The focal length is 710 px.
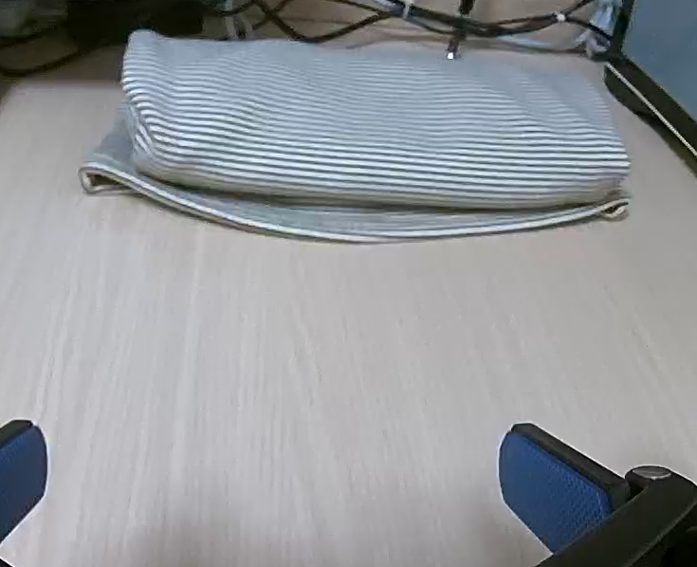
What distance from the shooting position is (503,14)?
632 millimetres

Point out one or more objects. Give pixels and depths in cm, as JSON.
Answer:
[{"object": "striped grey-and-white garment", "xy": [364, 135], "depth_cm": 36.8}, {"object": "wooden desk", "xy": [222, 353], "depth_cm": 29.6}]

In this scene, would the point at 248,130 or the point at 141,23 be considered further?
the point at 141,23

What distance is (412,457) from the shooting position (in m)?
0.268

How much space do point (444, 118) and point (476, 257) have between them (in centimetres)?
7.9

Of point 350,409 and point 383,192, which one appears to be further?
point 383,192

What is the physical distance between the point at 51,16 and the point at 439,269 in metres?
0.414

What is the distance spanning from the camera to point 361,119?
1.221 ft

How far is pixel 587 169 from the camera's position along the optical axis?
384mm

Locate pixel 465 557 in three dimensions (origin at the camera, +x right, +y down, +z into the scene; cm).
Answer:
(4.3, 9.7, 23.6)

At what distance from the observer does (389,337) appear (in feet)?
1.044

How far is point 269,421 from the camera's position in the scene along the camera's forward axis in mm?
272

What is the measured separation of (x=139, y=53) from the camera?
13.80 inches

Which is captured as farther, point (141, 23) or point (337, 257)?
point (141, 23)

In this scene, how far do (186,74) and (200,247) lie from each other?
93mm

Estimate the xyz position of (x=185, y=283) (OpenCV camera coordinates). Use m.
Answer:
(-0.076, 0.000, 0.326)

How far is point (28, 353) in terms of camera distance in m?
0.277

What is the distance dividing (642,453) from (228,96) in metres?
0.265
